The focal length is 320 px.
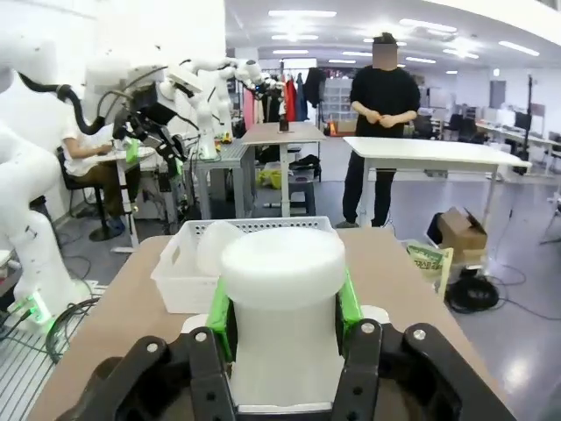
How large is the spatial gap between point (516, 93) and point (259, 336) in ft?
25.69

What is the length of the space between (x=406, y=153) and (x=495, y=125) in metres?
5.80

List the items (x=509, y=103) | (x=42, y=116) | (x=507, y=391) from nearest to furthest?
(x=507, y=391) < (x=42, y=116) < (x=509, y=103)

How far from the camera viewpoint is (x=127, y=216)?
2310 millimetres

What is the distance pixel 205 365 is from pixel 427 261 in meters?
1.85

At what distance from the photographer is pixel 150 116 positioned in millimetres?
508

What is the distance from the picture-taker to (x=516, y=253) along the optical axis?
230.4 centimetres

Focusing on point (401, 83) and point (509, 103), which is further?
point (509, 103)

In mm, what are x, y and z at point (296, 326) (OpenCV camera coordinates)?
(6, 40, 113)

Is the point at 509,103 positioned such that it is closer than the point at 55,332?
No

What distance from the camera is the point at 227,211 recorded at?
277.4 centimetres

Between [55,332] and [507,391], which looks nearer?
[55,332]

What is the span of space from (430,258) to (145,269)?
158.3 centimetres

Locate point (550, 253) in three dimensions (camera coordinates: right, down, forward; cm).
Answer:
(255.0, 33.1, 221.9)

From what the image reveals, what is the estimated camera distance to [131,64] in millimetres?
485

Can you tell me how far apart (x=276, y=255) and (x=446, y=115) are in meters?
7.25

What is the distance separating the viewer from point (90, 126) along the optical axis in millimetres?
516

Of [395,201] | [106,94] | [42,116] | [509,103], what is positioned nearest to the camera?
[106,94]

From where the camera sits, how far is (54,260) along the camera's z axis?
0.62 metres

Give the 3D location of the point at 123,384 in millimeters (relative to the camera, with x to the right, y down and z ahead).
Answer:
(-48, 50, 78)

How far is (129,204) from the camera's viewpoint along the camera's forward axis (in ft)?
7.48

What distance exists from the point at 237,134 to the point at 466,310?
303.1 centimetres

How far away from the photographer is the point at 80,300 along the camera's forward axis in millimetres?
681
